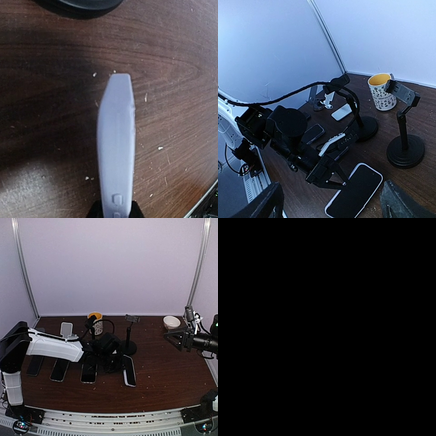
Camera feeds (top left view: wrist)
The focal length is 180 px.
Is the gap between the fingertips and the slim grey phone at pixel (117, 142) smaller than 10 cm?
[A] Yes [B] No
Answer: [A]
